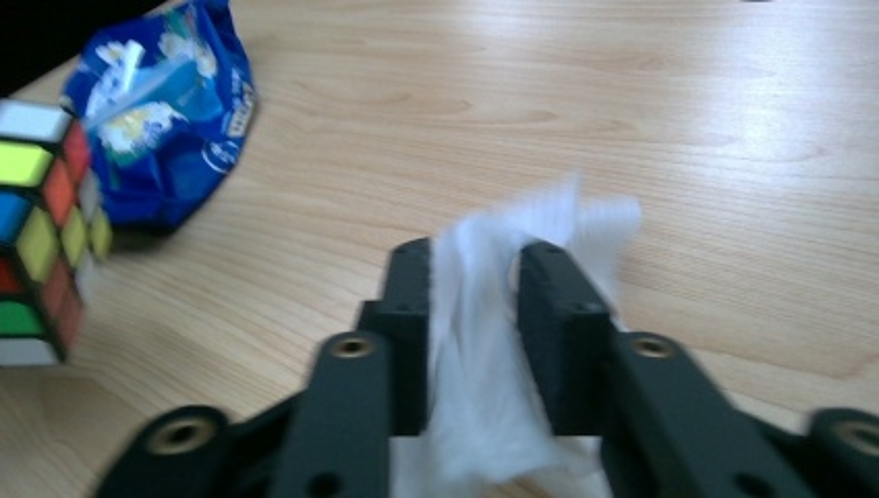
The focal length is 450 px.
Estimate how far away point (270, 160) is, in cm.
26.4
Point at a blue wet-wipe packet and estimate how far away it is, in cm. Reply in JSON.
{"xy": [160, 96], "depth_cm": 26.8}
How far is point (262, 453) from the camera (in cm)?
6.2
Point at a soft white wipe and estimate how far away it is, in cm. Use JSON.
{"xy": [486, 445], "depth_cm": 11.7}
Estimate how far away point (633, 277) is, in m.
0.171
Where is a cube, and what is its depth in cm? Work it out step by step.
Position in the image: (57, 233)
Edge pixels: (55, 108), (55, 362)
Span in pixels = 362 - 108 = 254 px
Actual span ≈ 7.5 cm
Distance = focal length * actual span / span in pixels = 450 * 7.5 / 254 = 13.3 cm
